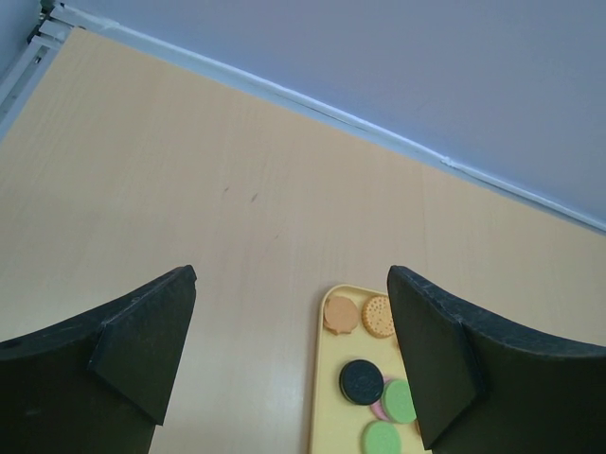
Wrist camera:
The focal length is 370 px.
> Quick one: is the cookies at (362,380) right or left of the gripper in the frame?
Right.
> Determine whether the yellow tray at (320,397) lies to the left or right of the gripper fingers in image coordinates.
Right.
